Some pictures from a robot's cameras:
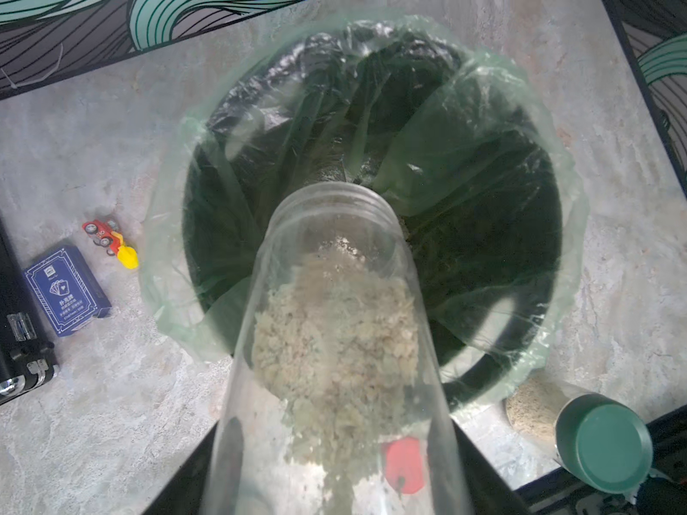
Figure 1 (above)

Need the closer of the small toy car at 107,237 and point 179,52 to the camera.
small toy car at 107,237
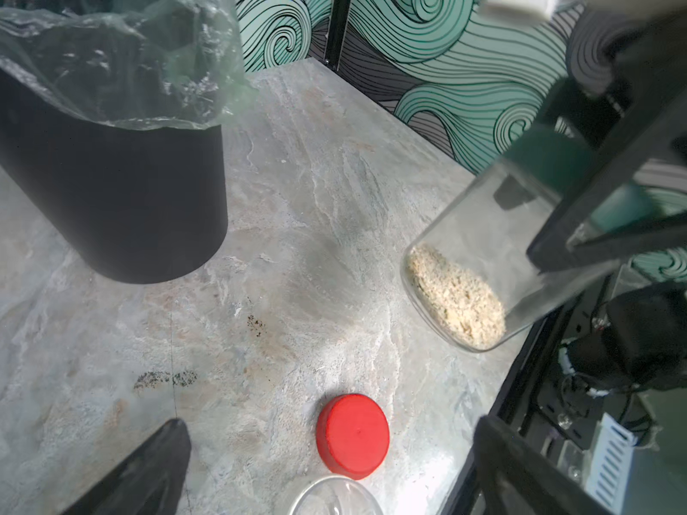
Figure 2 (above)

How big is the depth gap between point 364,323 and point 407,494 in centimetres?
8.8
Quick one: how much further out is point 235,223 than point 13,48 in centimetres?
27.2
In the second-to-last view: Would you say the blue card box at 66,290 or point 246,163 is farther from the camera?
blue card box at 66,290
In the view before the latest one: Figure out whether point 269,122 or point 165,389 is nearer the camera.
point 269,122
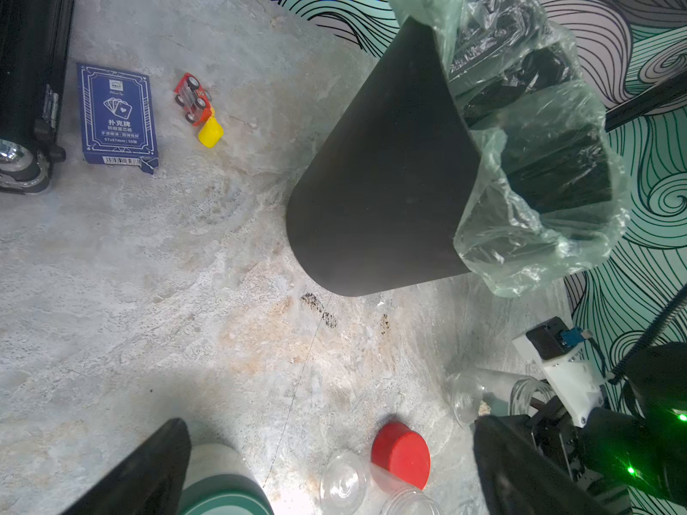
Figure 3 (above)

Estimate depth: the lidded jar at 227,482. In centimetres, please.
18.3
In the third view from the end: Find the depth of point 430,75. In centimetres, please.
17.2
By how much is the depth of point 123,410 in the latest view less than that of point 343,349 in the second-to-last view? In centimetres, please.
10.9
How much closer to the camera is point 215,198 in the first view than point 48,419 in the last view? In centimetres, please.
5.8
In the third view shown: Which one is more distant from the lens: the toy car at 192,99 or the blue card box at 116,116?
toy car
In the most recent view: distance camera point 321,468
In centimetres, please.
31.0
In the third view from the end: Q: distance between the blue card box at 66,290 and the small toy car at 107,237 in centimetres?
7.9
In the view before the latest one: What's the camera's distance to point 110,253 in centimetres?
28.0
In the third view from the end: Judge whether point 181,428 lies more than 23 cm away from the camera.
Yes.
